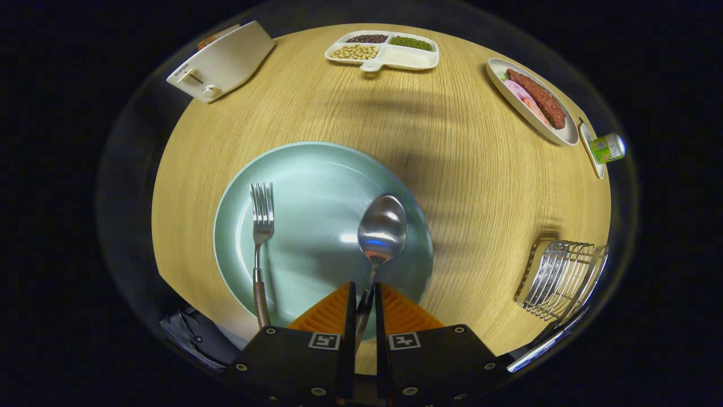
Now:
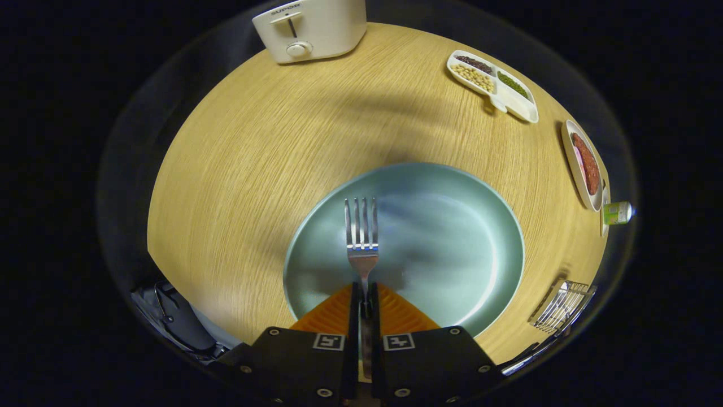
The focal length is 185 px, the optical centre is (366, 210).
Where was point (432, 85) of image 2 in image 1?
[312, 77]
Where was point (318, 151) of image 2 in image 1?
[229, 166]
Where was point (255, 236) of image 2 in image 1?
[207, 236]
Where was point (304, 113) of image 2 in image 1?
[221, 140]
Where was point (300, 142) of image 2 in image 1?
[220, 162]
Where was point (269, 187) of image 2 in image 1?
[208, 200]
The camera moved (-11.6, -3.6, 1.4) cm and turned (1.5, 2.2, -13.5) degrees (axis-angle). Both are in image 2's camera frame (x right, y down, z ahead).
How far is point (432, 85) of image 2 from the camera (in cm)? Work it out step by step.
Same point in image 1: (312, 77)
Lens distortion: too large to triangulate
Estimated depth ≈ 17.1 cm
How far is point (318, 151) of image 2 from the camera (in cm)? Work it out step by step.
Same point in image 1: (229, 166)
Lens distortion: too large to triangulate
Estimated depth ≈ 16.3 cm
